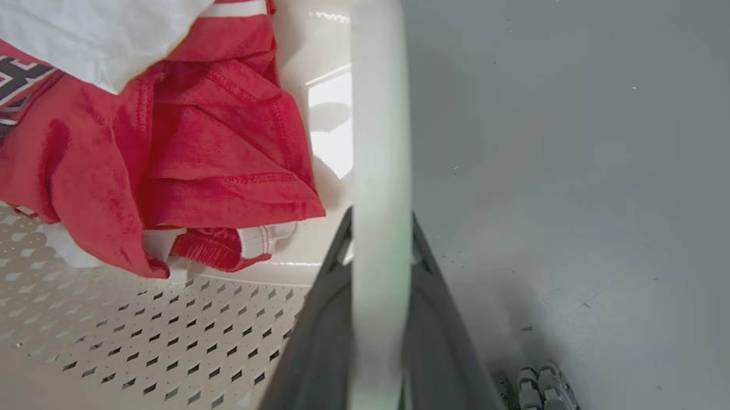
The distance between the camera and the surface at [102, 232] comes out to 9.1 in.
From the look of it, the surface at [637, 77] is 14.5 in from the camera.
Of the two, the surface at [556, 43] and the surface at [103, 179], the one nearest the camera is the surface at [103, 179].
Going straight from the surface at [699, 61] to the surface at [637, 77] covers 2.2 in.
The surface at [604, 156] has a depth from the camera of 15.3 in.
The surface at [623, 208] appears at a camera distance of 15.5 in.
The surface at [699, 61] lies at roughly 13.8 in from the camera.
